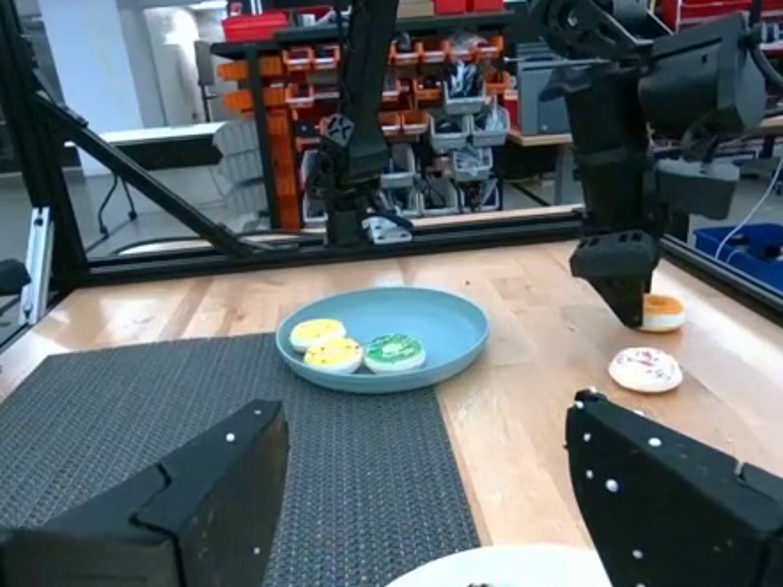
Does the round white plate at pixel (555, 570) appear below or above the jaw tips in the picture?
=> Below
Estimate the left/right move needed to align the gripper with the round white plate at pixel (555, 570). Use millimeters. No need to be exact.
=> Right: 68mm
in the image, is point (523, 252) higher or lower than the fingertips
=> Higher
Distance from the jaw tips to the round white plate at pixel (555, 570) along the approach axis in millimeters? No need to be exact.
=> 99mm
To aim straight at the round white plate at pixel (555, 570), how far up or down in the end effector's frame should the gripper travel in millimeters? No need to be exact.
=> Down: 134mm
